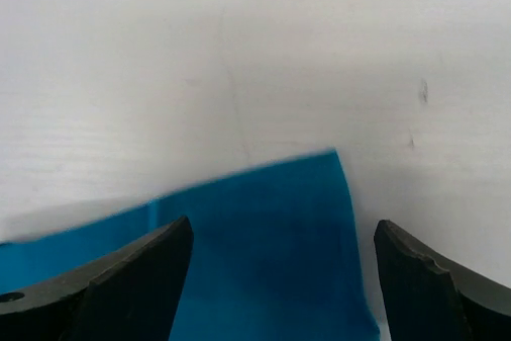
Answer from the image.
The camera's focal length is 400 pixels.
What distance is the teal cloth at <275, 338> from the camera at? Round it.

about 0.16m

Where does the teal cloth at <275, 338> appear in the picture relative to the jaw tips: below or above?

below

